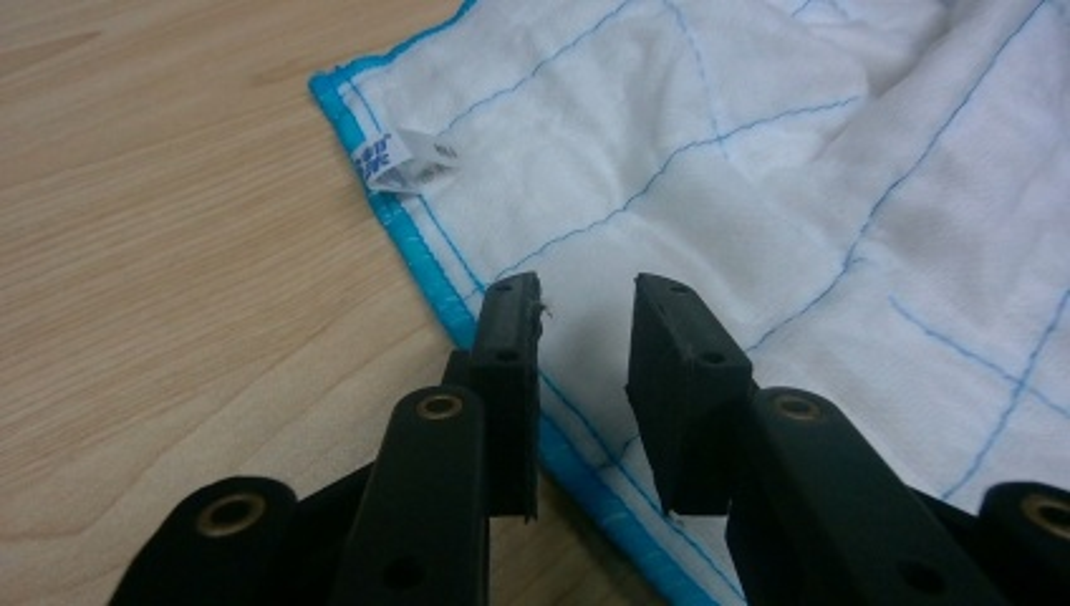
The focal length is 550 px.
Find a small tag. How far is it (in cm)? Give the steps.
Location: (407, 157)
Endpoints: (366, 180), (445, 141)
Size in pixels = sqrt((445 - 366)^2 + (180 - 141)^2) = 88 px
Physical size ≈ 2.4 cm
Distance = focal length * physical size / size in pixels = 550 * 2.4 / 88 = 15.0 cm
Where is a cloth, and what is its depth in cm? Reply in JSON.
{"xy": [796, 155], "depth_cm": 14.5}
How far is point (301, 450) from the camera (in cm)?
11.0
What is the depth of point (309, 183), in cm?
14.6
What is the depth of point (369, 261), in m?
0.133
